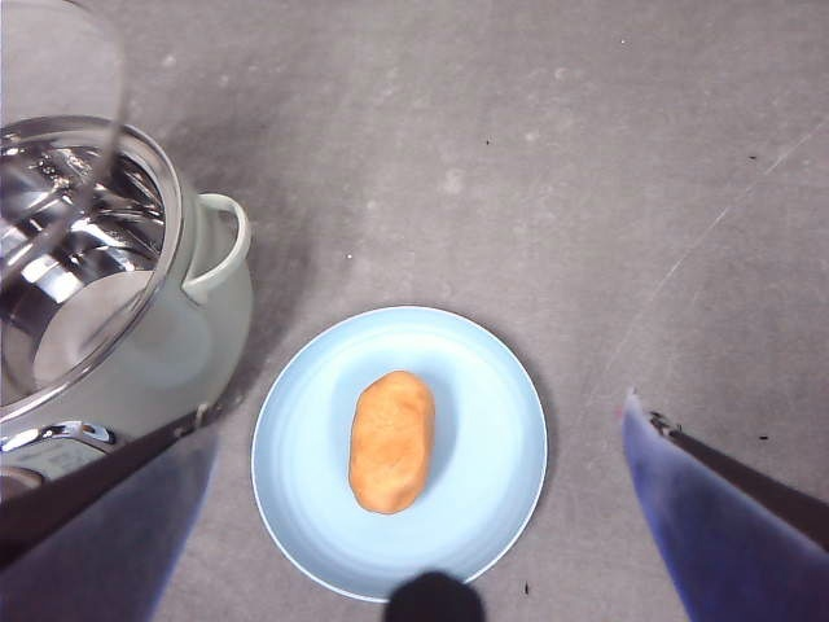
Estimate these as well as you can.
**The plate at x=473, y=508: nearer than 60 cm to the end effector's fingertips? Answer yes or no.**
Yes

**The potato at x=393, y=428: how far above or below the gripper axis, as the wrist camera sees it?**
Down 13 cm

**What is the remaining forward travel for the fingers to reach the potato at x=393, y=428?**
20 cm

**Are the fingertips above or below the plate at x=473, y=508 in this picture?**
Above

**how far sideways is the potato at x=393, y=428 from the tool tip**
Left 2 cm

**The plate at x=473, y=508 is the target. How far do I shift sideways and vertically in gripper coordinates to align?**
Right 3 cm; down 19 cm

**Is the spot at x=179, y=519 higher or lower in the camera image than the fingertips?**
Lower

